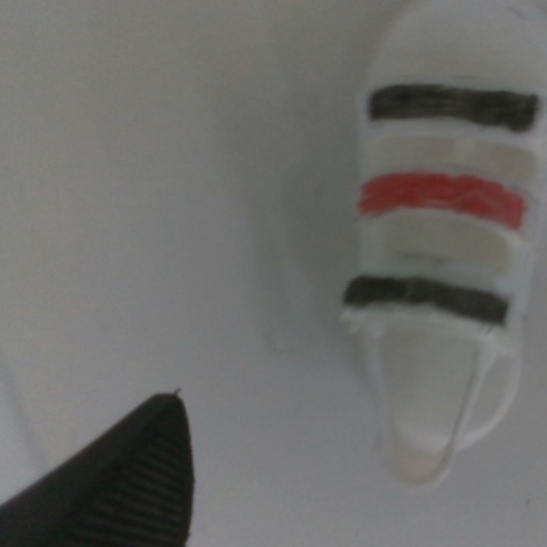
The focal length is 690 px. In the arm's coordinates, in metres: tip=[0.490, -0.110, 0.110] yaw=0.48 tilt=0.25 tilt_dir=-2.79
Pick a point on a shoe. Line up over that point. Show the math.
Shoe: at (445, 228)
Where the gripper would land: (441, 343)
Error right in the image ≈ -0.001 m
Error up in the image ≈ 0.026 m
Image right, in the arm's axes = (cos(yaw), sin(yaw)) = (cos(0.48), sin(0.48)) = (0.887, 0.462)
Image up, in the arm's axes = (-sin(yaw), cos(yaw)) = (-0.462, 0.887)
Move = error right × image right + error up × image up = -0.001 × (0.887, 0.462) + 0.026 × (-0.462, 0.887) = (-0.013, 0.023) m
Goal = tip + move = (0.490, -0.110) + (-0.013, 0.023) = (0.477, -0.087) m
Distance to move = √((-0.013)² + 0.023²) = 0.026 m
Lined up before moving (within 0.02 m)? 0.026 ≥ 0.02, so no
